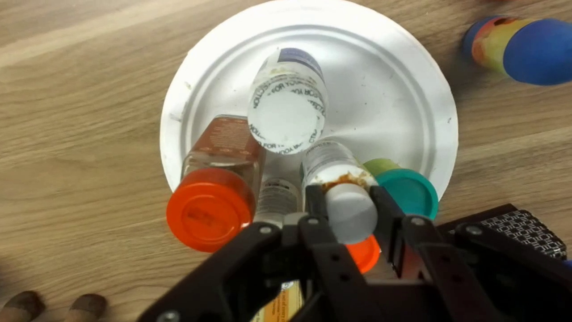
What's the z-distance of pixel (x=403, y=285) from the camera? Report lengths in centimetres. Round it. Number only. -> 10
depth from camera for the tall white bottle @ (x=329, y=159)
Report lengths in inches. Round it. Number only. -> 7
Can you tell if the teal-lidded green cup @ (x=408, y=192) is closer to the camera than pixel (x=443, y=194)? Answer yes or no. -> yes
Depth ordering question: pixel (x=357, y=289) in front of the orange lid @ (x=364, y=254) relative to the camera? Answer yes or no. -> yes
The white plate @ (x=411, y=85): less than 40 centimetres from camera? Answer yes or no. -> yes
